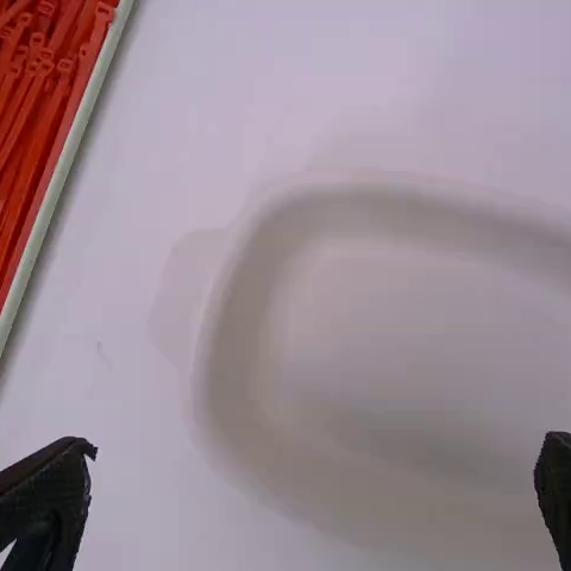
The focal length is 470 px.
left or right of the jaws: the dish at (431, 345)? right
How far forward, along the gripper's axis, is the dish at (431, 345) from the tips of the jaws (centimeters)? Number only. 11.7
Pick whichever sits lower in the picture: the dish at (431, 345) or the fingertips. the fingertips
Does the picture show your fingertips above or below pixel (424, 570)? above
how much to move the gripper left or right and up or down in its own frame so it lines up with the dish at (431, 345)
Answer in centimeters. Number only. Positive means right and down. [5.4, 4.7]
